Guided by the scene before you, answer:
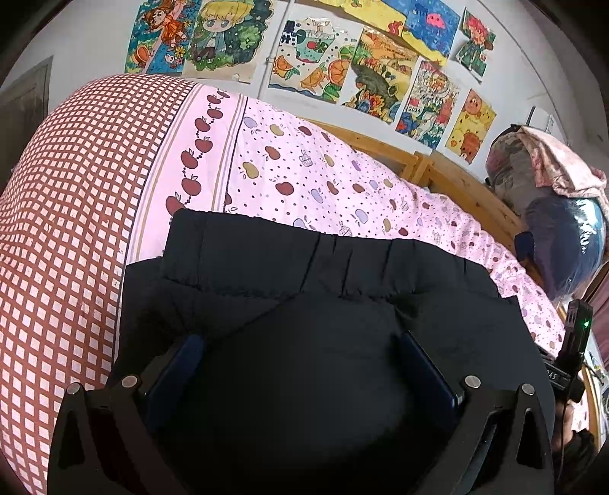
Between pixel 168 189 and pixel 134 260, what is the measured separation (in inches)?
2.54

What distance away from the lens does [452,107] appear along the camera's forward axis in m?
0.709

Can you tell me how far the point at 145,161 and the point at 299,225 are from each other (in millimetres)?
155

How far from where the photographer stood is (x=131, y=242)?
128 millimetres

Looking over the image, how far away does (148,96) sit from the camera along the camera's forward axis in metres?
0.157

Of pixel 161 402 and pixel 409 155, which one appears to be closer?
pixel 161 402

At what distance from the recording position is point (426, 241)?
327mm

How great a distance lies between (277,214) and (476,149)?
4.180ft

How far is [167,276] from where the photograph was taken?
124mm

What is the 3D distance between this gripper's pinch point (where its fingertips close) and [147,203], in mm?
139

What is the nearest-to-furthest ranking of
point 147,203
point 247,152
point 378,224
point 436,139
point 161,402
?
point 161,402 → point 147,203 → point 247,152 → point 378,224 → point 436,139

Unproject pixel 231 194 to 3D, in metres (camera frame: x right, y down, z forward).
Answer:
(-0.063, -0.064, 0.200)

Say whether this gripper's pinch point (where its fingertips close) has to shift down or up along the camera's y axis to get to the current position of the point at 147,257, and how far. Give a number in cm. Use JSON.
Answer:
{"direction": "up", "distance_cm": 3.9}

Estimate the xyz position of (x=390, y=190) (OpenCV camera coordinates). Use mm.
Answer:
(142, -117, 340)

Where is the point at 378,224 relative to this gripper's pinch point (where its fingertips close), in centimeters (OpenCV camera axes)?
(10.3, -8.7, 16.6)

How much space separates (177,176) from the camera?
0.547 feet

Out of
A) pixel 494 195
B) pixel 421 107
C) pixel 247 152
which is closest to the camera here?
pixel 247 152

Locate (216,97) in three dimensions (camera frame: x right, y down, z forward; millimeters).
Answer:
(-99, -195, 211)

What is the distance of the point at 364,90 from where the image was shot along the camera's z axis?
0.666 metres

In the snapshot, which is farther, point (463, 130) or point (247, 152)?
point (463, 130)

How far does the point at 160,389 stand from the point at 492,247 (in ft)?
1.902

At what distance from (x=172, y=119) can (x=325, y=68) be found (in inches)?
28.06

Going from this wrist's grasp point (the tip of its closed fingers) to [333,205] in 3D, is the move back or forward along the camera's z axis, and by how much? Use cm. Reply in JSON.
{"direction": "forward", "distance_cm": 13.9}

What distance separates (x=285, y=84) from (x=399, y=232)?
671 mm

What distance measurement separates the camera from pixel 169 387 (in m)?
0.071

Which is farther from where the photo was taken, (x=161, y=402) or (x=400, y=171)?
(x=400, y=171)

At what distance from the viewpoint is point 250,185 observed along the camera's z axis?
214 mm
